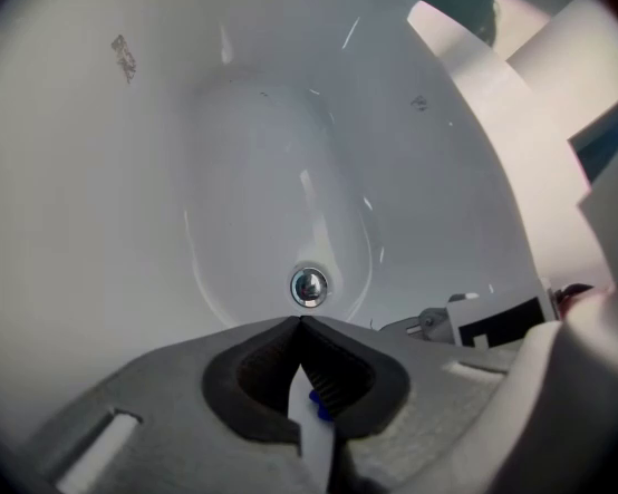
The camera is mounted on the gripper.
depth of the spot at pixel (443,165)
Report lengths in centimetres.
Around 25.2cm
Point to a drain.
(308,286)
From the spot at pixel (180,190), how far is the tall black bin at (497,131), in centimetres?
Not in this picture
